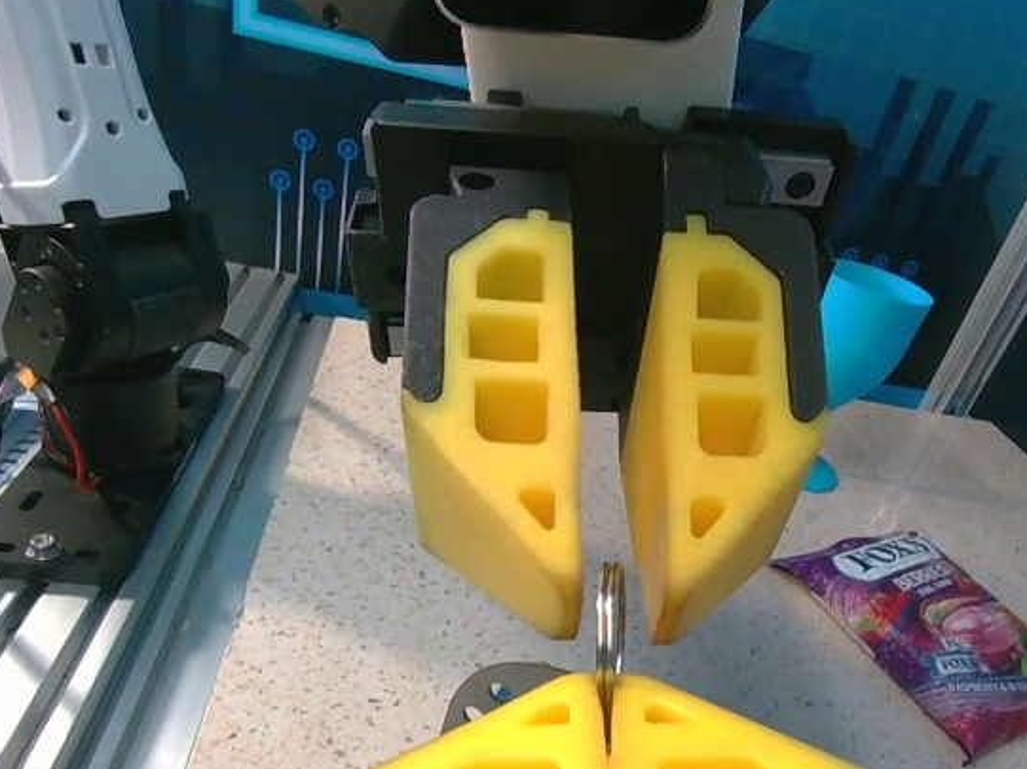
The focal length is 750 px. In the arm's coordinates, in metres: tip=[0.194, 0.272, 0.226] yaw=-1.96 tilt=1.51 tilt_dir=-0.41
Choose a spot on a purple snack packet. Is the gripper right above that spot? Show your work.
Purple snack packet: at (957, 650)
Spot straight below the gripper: (610, 716)
Gap right in the image: about 0.261 m
Gap up in the image: about 0.247 m
Image right, in the arm's axes = (cos(yaw), sin(yaw)) = (cos(-1.96), sin(-1.96)) = (-0.379, -0.925)
Image up, in the arm's axes = (-sin(yaw), cos(yaw)) = (0.925, -0.379)
Move = gap right * image right + gap up * image up = 0.261 * (-0.379, -0.925) + 0.247 * (0.925, -0.379) = (0.130, -0.335) m
Goal = tip + move = (0.194, 0.272) + (0.130, -0.335) = (0.324, -0.063) m
Distance to move = sqrt(0.130^2 + (-0.335)^2) = 0.359 m
Lined up (within 0.02 m)? 0.359 >= 0.02, so no
